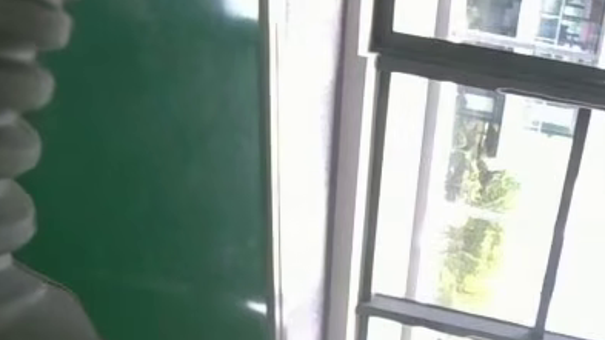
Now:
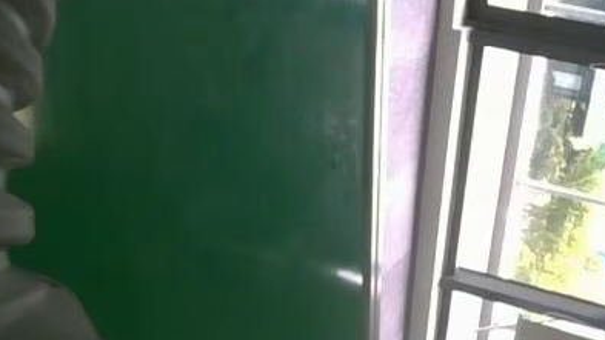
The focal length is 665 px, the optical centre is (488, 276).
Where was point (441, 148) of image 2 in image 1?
[352, 173]
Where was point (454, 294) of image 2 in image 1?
[372, 320]
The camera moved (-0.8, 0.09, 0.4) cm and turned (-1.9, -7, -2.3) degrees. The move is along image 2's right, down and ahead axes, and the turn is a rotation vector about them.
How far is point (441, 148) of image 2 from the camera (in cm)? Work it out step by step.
Same point in image 1: (352, 173)
Lens distortion: small
With the camera's turn undone = (352, 173) rotated by (1.9, 7, 2.3) degrees = (439, 148)
Parallax in x = 439 - 441 = -2 px, too small to triangulate
Estimated depth ≈ 282.9 cm
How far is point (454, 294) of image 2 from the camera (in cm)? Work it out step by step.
Same point in image 1: (372, 320)
Lens distortion: small
With the camera's turn undone = (372, 320) rotated by (1.9, 7, 2.3) degrees = (453, 294)
Parallax in x = 453 - 454 = -1 px, too small to triangulate
Estimated depth ≈ 313.8 cm
